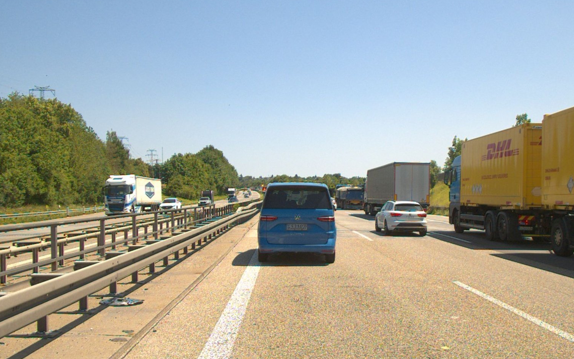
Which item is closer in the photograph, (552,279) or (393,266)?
(552,279)

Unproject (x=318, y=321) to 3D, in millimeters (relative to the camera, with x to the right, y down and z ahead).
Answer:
(397, 1708, 7675)

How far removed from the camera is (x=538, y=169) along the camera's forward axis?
64.3ft

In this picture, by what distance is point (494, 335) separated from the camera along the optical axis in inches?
267

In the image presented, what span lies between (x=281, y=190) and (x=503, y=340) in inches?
315

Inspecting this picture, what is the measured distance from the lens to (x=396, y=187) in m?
43.4

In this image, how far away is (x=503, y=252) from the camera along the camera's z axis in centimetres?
1804

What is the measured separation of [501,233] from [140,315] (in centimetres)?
1805

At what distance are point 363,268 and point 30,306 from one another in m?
9.21

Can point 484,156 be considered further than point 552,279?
Yes

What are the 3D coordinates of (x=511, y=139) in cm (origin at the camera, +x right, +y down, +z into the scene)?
(789, -132, 2145)

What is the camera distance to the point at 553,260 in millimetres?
15821

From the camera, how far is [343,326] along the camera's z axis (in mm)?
7340

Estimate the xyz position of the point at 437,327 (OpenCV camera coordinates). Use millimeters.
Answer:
(1822, 1702, 7332)

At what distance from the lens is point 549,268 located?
13993 millimetres

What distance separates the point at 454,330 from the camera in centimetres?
711

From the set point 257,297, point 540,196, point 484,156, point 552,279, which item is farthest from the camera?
point 484,156

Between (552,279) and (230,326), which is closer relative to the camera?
(230,326)

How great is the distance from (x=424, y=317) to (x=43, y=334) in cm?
456

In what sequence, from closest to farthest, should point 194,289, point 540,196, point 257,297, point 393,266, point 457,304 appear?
point 457,304, point 257,297, point 194,289, point 393,266, point 540,196

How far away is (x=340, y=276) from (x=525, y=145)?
1092 cm

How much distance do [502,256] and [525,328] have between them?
10.1 m

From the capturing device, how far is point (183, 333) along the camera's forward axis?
689cm
